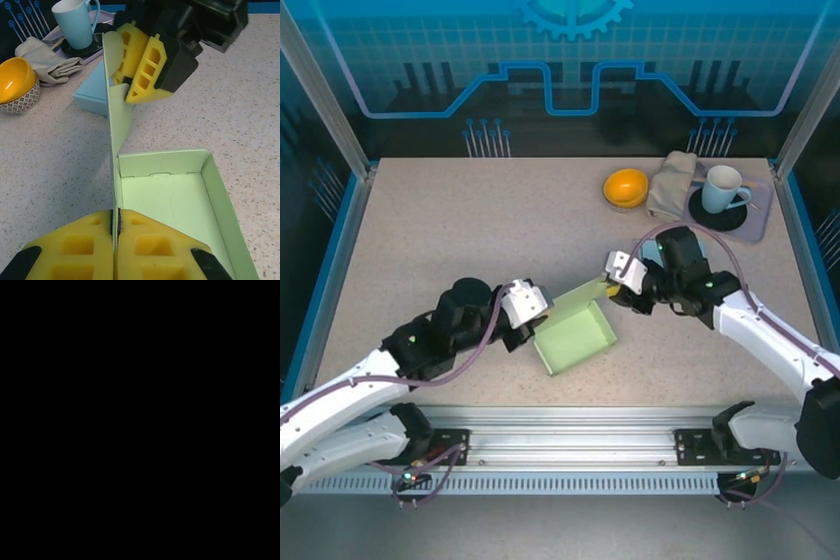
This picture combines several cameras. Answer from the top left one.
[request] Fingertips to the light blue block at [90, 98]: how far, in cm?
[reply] Around 34.3 cm to the light blue block at [90, 98].
